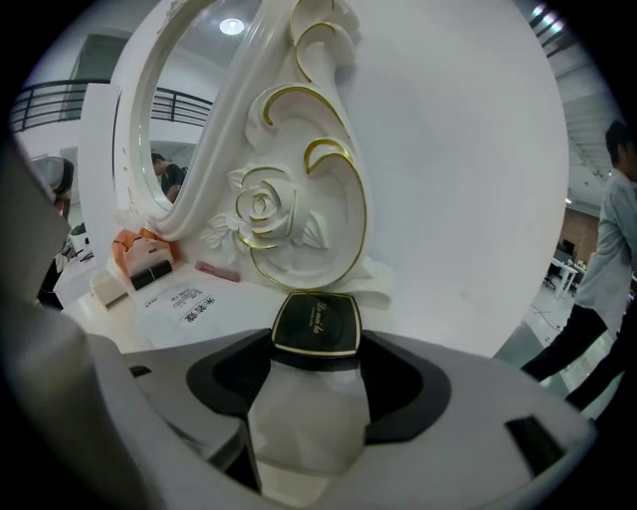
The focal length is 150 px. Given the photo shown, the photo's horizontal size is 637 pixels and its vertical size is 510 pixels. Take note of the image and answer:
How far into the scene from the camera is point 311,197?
11.6 centimetres

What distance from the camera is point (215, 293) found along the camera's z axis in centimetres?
14.8

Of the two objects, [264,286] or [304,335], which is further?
[264,286]

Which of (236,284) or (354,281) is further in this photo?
(236,284)

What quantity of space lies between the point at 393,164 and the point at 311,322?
15.2 centimetres

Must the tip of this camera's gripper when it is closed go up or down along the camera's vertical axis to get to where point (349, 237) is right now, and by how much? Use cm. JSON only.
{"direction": "up", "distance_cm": 6.6}

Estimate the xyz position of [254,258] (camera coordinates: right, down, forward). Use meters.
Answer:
(-0.065, 0.004, 0.146)

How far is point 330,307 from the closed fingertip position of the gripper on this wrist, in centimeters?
2.3

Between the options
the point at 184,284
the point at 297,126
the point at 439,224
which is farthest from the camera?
the point at 184,284

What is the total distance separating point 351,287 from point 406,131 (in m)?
0.150

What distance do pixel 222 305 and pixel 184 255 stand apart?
173 millimetres

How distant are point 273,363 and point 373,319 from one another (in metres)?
0.095

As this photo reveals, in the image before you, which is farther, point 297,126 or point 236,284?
point 236,284

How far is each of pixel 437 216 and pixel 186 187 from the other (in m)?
0.275

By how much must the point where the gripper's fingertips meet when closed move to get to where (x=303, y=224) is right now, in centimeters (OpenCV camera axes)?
(-0.5, -7.7, 1.5)

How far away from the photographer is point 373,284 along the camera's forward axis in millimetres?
128

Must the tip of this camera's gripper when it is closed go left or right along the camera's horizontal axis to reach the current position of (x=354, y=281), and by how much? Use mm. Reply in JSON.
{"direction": "right", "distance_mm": 40}

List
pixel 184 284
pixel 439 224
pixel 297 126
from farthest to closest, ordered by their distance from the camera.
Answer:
pixel 184 284, pixel 439 224, pixel 297 126

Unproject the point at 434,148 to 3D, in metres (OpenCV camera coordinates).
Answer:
(0.104, -0.094, 0.098)

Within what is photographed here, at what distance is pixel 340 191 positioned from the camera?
10.6 cm

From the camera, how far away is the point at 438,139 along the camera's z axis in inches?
3.66

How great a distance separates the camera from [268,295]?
16.1 cm

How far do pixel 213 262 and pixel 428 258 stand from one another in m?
0.272

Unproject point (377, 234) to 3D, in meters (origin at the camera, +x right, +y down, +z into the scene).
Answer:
(0.060, -0.020, 0.146)

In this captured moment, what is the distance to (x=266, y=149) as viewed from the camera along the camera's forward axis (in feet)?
0.359

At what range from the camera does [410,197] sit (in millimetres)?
123

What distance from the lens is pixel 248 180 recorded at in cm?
11.3
